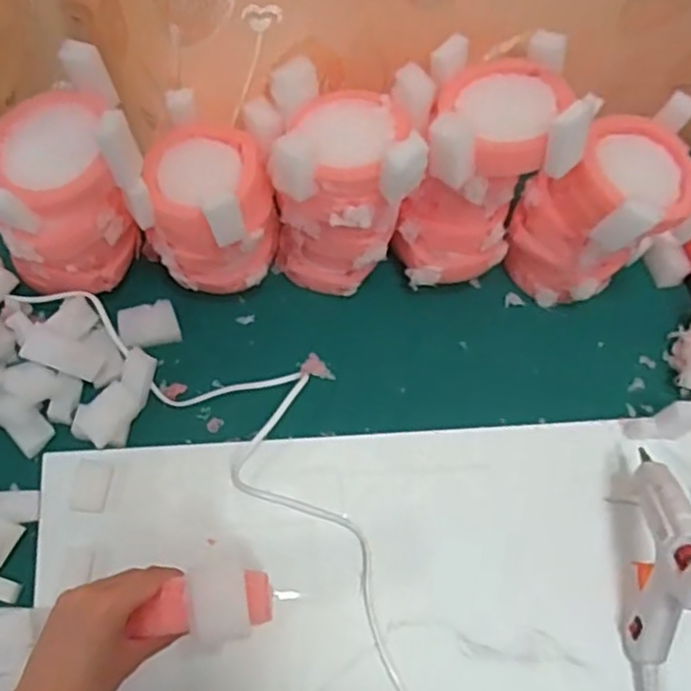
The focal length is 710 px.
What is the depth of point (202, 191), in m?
0.549
